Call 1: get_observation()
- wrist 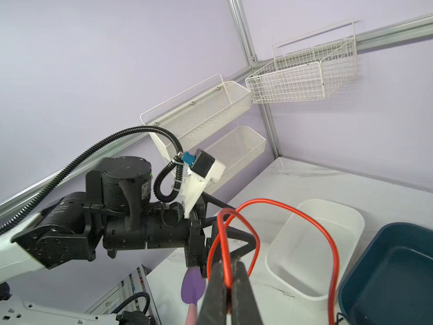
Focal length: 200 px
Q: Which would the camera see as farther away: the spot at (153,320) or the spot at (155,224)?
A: spot at (153,320)
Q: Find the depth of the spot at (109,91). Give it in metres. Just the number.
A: 0.573
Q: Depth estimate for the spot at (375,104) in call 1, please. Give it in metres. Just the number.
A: 0.519
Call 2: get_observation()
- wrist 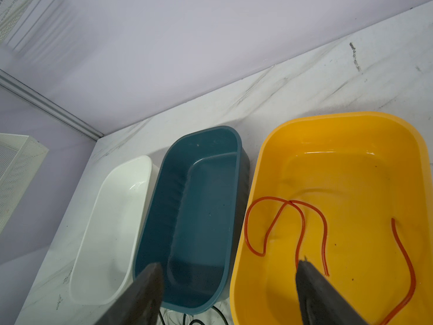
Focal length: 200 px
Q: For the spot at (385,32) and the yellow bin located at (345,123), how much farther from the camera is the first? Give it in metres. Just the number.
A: 0.082
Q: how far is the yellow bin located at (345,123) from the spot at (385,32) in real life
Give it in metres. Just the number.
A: 0.219
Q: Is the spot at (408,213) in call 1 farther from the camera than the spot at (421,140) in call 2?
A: Yep
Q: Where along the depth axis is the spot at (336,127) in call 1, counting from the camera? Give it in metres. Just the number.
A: 0.651
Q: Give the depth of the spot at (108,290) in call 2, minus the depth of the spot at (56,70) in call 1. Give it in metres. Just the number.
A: -0.122
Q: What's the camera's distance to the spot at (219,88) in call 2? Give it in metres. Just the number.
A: 0.541
